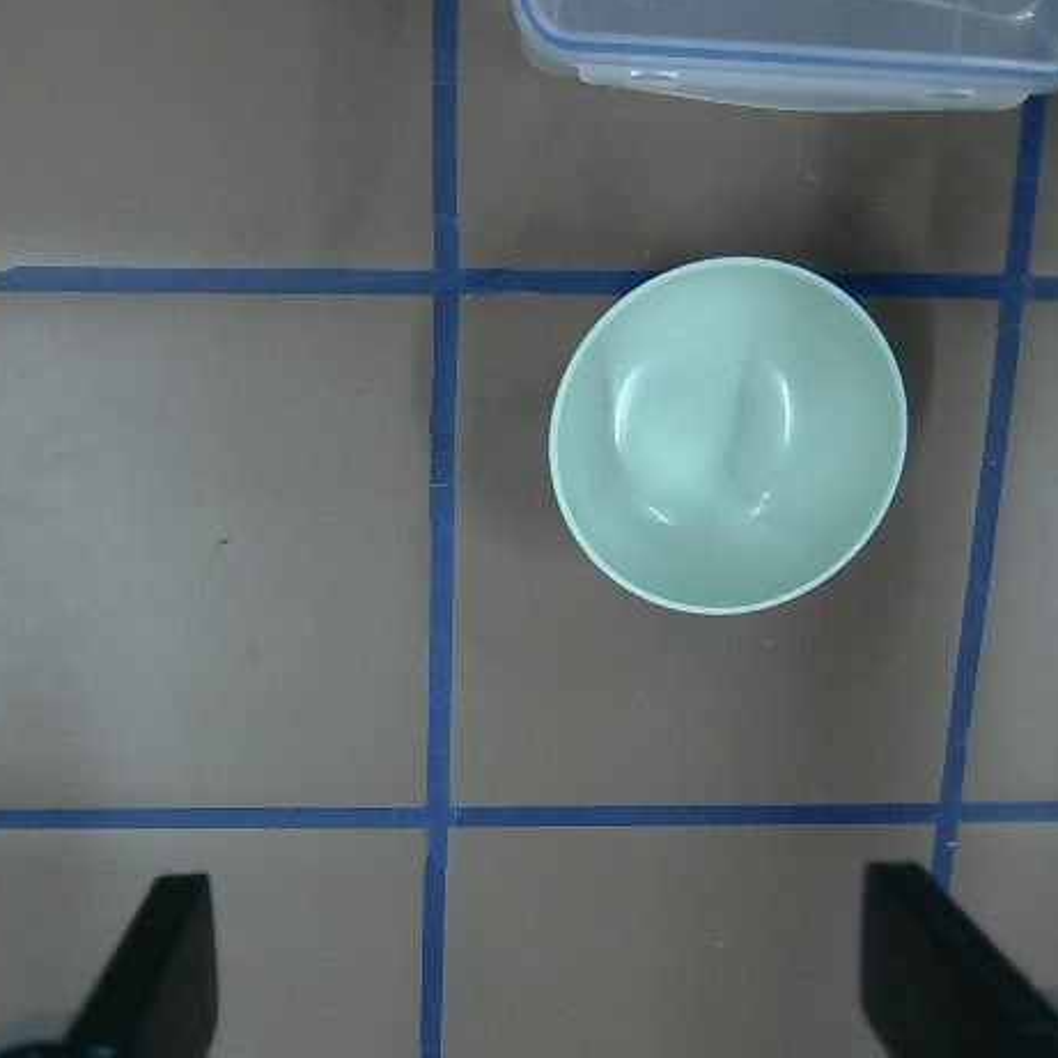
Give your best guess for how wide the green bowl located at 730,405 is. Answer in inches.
5.2
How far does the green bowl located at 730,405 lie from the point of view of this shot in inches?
17.7
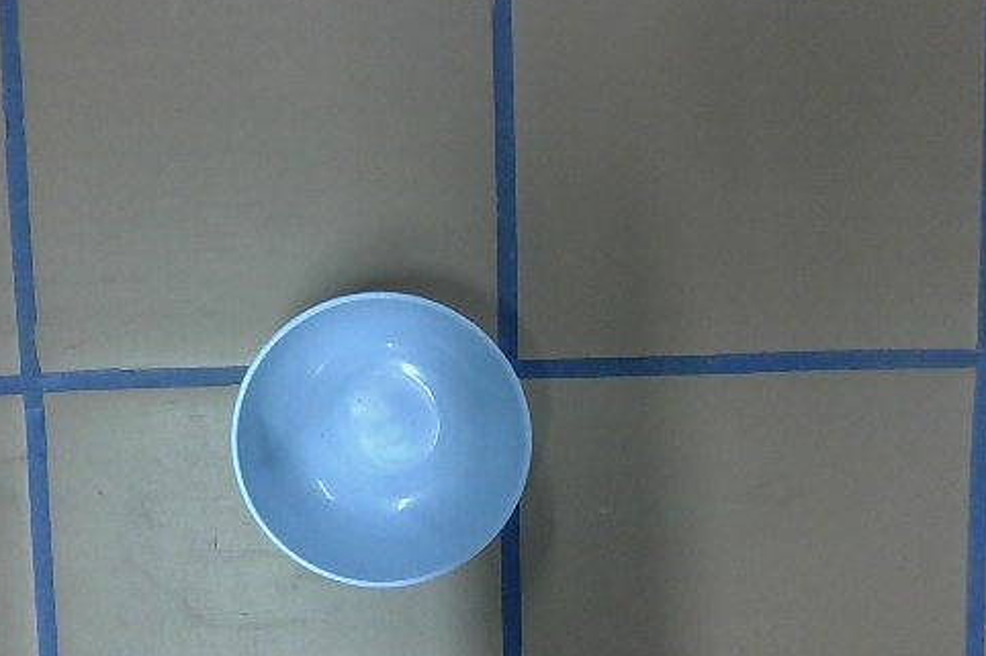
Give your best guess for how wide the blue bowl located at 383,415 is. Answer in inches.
5.4
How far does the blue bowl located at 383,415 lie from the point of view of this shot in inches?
18.9
